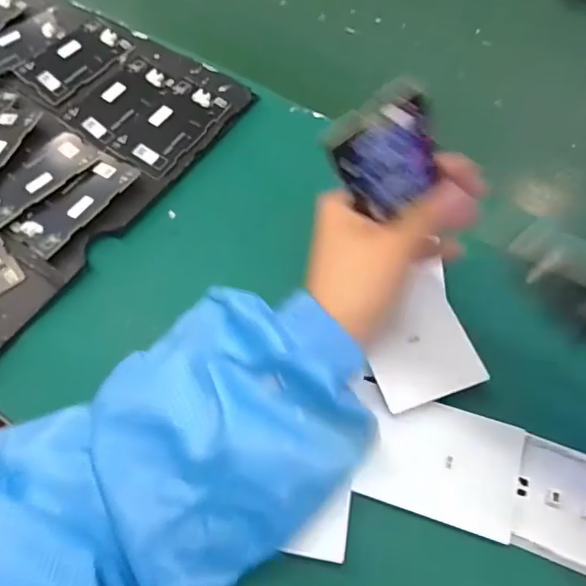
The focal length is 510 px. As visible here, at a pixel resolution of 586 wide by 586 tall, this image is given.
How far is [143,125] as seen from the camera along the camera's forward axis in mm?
444

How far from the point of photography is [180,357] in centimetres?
29.2

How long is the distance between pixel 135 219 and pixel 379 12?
13.88 inches

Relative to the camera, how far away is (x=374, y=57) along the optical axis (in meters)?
0.519

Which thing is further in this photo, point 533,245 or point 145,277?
point 145,277

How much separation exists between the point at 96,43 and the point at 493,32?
39.2 cm

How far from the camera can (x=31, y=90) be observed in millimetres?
474

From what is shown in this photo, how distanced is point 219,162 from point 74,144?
12.5cm

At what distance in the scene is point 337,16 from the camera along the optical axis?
54.5 centimetres

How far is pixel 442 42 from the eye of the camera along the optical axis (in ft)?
1.695

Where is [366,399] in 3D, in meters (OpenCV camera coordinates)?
(0.047, 0.068, 0.329)

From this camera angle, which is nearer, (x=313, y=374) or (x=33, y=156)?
(x=313, y=374)

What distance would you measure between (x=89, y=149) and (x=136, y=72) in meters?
0.094

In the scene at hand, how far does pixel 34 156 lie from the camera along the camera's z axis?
0.436m

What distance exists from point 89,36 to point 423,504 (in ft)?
1.649

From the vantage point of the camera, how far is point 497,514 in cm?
29.5

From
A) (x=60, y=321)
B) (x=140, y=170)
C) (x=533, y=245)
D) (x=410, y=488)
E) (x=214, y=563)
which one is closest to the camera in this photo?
(x=533, y=245)

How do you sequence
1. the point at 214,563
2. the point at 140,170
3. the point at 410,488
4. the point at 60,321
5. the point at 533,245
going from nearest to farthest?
the point at 533,245 < the point at 214,563 < the point at 410,488 < the point at 60,321 < the point at 140,170

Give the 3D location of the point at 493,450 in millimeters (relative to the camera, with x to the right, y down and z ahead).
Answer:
(120, 95, 309)

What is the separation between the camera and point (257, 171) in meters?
0.441

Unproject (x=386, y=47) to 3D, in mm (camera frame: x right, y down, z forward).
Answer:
(95, -250, 523)

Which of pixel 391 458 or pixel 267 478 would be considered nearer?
pixel 267 478

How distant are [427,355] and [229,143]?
0.247 m
